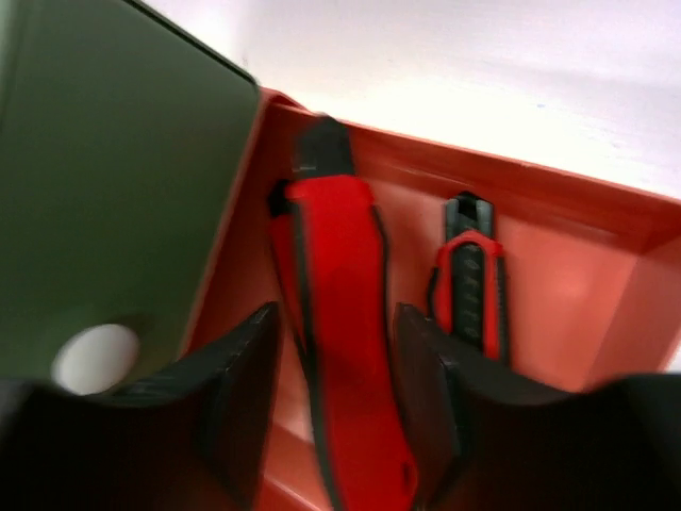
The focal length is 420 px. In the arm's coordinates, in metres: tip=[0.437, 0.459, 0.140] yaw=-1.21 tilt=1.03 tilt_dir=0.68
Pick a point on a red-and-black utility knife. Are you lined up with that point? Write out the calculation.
Red-and-black utility knife: at (341, 309)
Spot straight below the gripper: (336, 312)
Offset right in the picture ≈ 0.009 m
Offset up in the picture ≈ 0.002 m
Picture right, in the arm's axes = (cos(yaw), sin(yaw)) = (cos(-1.21), sin(-1.21)) = (0.353, -0.936)
Picture up, in the arm's axes = (-sin(yaw), cos(yaw)) = (0.936, 0.353)
Move = offset right × picture right + offset up × picture up = 0.009 × (0.353, -0.936) + 0.002 × (0.936, 0.353) = (0.005, -0.008) m
Target = tip + move = (0.437, 0.459) + (0.005, -0.008) = (0.442, 0.451) m
Length of the move = √(0.005² + (-0.008)²) = 0.009 m
Lined up (within 0.02 m)? 0.009 < 0.02, so yes
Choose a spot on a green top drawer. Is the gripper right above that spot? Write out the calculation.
Green top drawer: at (106, 159)
Spot straight below the gripper: (336, 312)
Offset right in the picture ≈ -0.041 m
Offset up in the picture ≈ 0.045 m
Picture right, in the arm's axes = (cos(yaw), sin(yaw)) = (cos(-1.21), sin(-1.21)) = (0.353, -0.936)
Picture up, in the arm's axes = (-sin(yaw), cos(yaw)) = (0.936, 0.353)
Move = offset right × picture right + offset up × picture up = -0.041 × (0.353, -0.936) + 0.045 × (0.936, 0.353) = (0.028, 0.054) m
Target = tip + move = (0.437, 0.459) + (0.028, 0.054) = (0.465, 0.513) m
Length of the move = √(0.028² + 0.054²) = 0.061 m
Lined up (within 0.02 m)? 0.061 ≥ 0.02, so no
